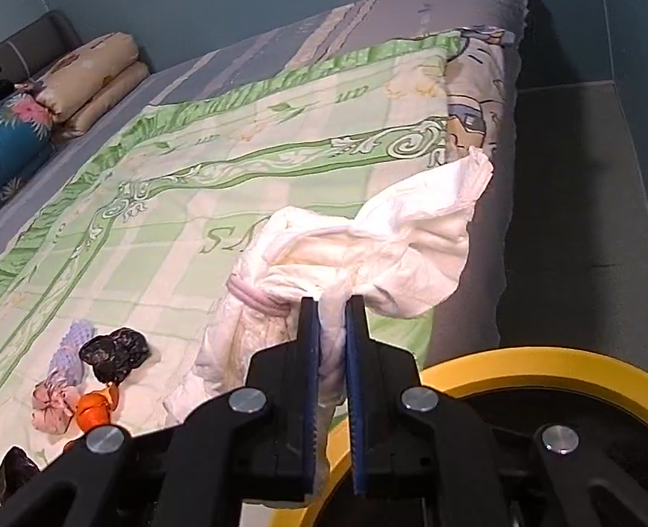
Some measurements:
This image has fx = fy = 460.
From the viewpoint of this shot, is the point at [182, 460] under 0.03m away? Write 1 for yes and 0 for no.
0
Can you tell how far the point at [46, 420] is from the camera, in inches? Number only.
18.1
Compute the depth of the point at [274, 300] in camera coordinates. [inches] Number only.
5.0
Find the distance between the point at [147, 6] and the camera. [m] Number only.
1.857
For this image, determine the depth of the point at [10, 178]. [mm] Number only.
1490
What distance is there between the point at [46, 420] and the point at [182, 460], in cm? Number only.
52.6
